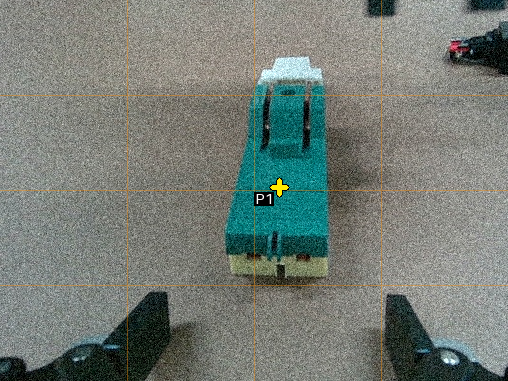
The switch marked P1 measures 43 mm across.
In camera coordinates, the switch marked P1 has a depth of 173 mm.
